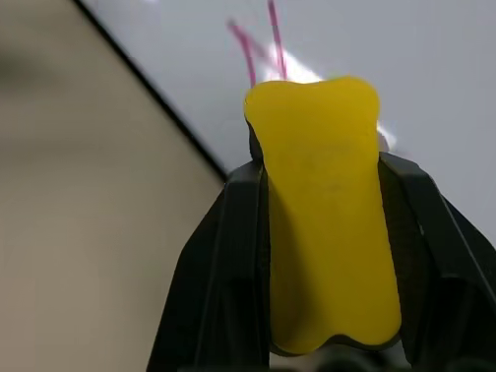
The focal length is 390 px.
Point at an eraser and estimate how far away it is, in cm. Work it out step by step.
Position in the image: (324, 195)
Endpoints: (309, 83), (335, 334)
Size in pixels = sqrt((335 - 309)^2 + (334 - 83)^2) = 252 px
True size ≈ 6.0 cm
Distance = focal length * true size / size in pixels = 390 * 6.0 / 252 = 9.3 cm
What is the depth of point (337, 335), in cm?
7.9
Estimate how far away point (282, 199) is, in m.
0.090
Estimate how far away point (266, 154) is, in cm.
9.5
